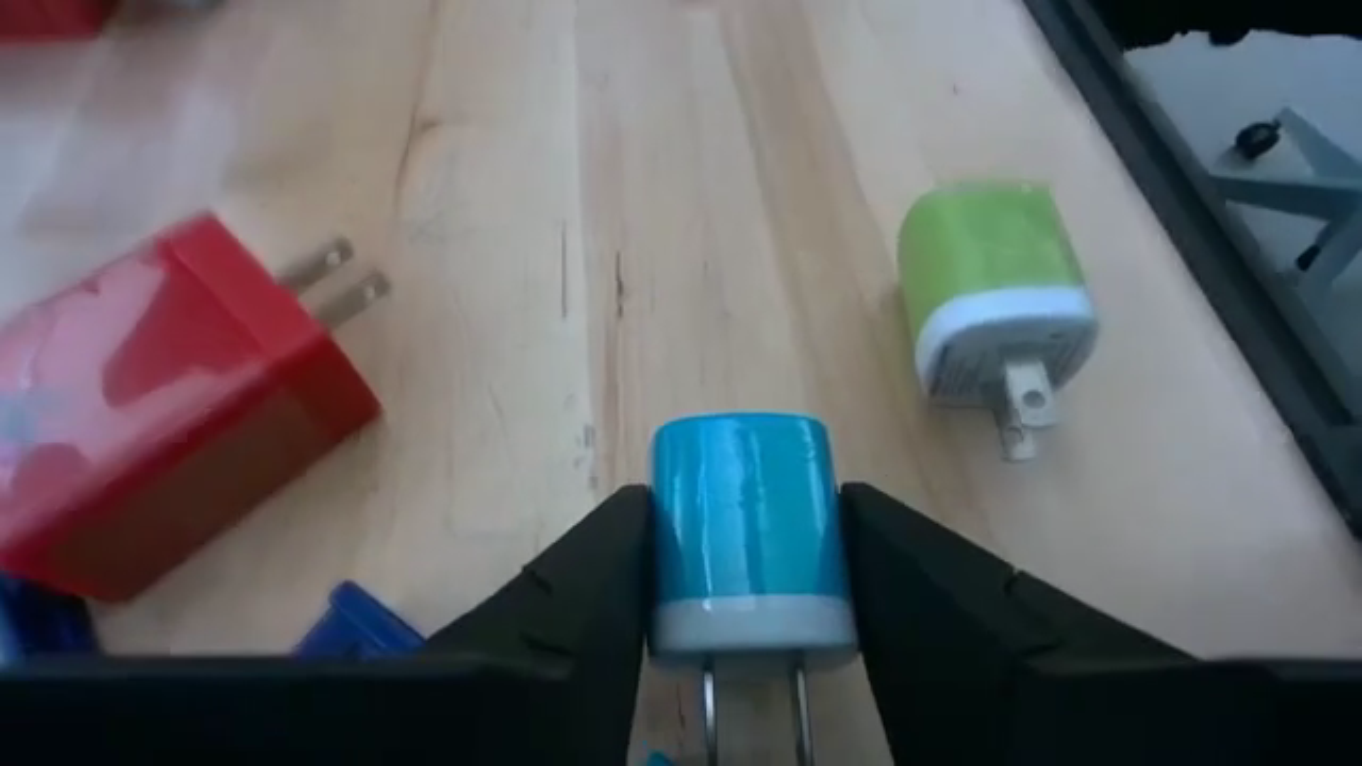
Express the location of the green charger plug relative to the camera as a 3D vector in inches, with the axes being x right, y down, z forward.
(2.1, -0.8, 4.8)
